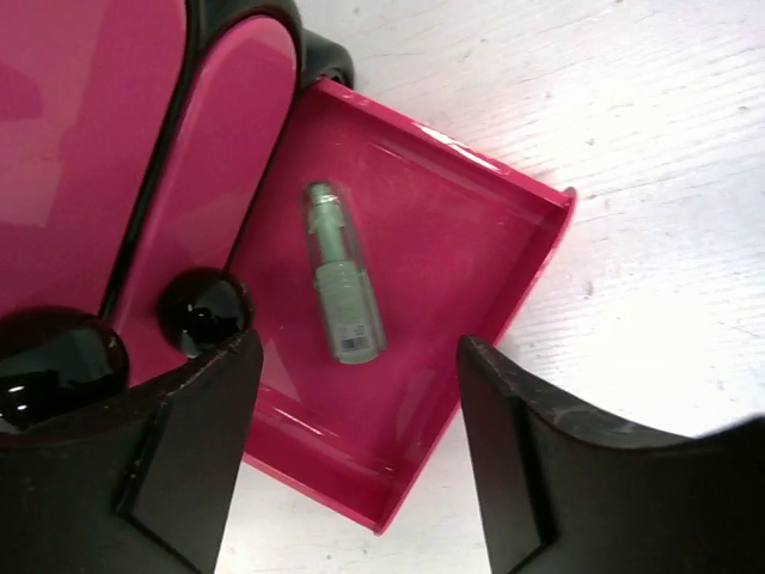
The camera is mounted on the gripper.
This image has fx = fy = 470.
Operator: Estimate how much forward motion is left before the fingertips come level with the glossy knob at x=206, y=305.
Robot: 0.6 cm.
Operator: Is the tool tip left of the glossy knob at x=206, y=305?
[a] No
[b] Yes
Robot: a
